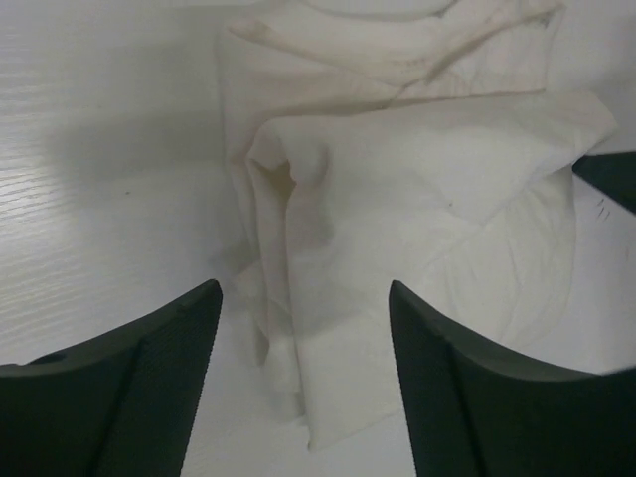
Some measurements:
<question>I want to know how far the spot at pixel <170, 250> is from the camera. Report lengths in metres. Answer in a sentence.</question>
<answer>The depth is 0.199 m.</answer>
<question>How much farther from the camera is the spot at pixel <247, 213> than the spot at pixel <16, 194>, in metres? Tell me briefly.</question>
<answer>Close to 0.046 m.</answer>
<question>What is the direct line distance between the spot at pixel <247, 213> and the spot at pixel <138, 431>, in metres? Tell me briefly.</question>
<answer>0.138 m or so.</answer>
